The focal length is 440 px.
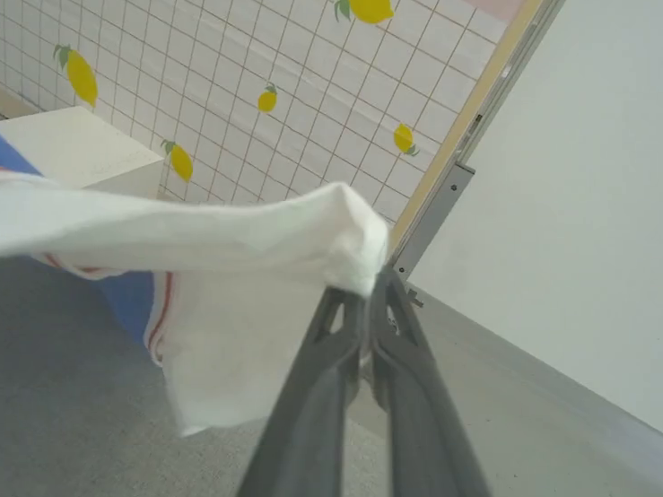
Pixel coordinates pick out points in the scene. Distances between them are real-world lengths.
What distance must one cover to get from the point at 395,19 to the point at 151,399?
0.573m

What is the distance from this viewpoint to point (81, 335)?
0.289 metres

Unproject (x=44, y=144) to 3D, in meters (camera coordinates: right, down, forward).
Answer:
(-0.497, -0.180, 0.777)

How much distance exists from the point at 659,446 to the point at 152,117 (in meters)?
1.287

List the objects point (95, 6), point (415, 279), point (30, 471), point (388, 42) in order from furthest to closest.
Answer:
point (415, 279) > point (95, 6) > point (388, 42) > point (30, 471)

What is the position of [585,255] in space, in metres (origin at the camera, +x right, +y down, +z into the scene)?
(0.486, 0.013, 0.827)

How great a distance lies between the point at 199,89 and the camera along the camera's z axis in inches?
30.91

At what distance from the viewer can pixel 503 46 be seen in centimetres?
57.6

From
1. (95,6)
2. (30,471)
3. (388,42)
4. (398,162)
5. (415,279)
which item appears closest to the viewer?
(30,471)

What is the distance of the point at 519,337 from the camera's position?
3.144 ft

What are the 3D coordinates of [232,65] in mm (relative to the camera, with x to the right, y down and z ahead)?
(-164, -306, 742)

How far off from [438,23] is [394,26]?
0.205ft

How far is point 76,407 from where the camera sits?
25.2 centimetres

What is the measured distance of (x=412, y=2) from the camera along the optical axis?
1.954 ft

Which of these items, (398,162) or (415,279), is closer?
(398,162)

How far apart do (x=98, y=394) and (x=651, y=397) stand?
3.452 feet

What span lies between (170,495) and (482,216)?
2.526ft

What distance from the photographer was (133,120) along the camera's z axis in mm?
877

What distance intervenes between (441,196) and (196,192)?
482 mm

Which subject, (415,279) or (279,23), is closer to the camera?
(279,23)

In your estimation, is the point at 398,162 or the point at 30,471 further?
the point at 398,162

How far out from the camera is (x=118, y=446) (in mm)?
244

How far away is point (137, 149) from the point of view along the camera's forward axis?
0.876 m
